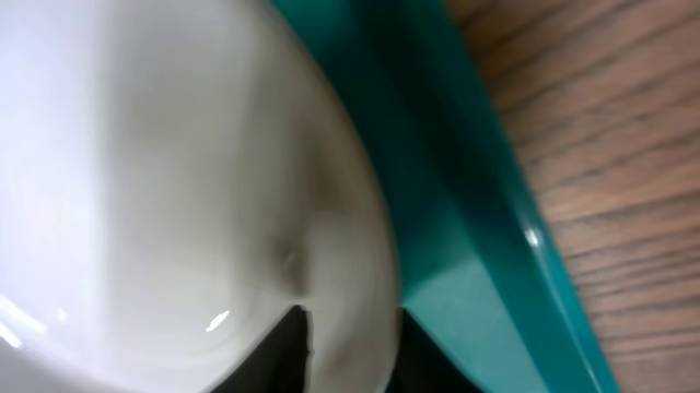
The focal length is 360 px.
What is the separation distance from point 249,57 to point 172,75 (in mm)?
21

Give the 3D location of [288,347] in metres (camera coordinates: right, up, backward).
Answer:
(-0.012, -0.030, -0.069)

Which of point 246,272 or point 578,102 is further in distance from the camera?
point 246,272

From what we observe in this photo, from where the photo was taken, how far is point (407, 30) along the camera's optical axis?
7.6cm

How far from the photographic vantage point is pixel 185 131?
9.1cm

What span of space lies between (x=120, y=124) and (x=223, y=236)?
4.0cm

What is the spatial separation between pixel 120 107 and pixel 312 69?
51 millimetres

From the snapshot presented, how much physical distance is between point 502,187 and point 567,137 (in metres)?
0.018

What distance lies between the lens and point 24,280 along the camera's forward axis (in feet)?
0.413

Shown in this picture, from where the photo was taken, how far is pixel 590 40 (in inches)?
2.84

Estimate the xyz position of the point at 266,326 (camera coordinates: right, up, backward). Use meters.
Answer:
(-0.026, -0.042, -0.113)

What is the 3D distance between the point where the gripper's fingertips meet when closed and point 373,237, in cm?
2.5

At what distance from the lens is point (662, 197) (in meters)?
0.082

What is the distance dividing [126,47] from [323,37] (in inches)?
1.87

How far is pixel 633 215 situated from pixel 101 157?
0.457ft

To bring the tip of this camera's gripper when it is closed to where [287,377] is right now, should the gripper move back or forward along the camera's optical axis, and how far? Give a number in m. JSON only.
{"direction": "back", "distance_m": 0.029}

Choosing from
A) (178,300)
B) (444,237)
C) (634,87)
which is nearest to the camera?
(634,87)

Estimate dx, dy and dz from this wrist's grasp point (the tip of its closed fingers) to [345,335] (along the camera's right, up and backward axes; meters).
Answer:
(0.000, -0.007, -0.010)

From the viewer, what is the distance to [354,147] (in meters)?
0.087

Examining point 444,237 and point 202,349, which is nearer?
point 444,237

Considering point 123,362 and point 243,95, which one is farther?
point 123,362

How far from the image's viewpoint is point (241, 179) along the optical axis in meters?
0.093

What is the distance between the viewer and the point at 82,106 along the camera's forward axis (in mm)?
93

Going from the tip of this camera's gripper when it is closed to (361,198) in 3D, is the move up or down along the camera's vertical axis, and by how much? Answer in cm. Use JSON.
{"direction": "up", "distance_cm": 3.4}

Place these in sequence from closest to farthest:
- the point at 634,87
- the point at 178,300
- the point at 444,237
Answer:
1. the point at 634,87
2. the point at 444,237
3. the point at 178,300

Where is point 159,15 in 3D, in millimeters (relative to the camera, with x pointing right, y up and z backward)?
(-44, 42, -82)

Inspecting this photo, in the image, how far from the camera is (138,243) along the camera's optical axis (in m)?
0.109
